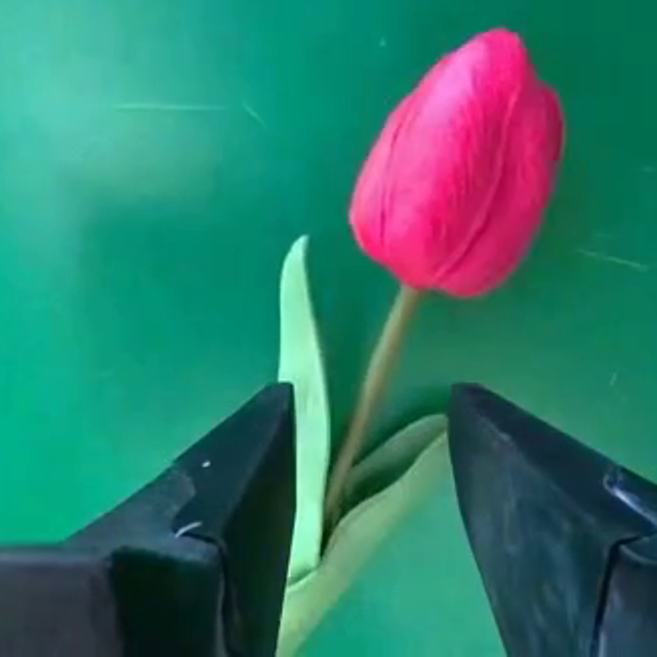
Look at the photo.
What lateral offset do the fingertips have to make up to be aligned with the bud located at (461, 161)? Answer in millimetres. Tell me briefly.
Looks like 12 mm right.

How far up or down in the gripper frame must the TCP shift to be aligned with the bud located at (461, 161)? Answer in millimetres. Tell me briefly.
Target offset 42 mm up.

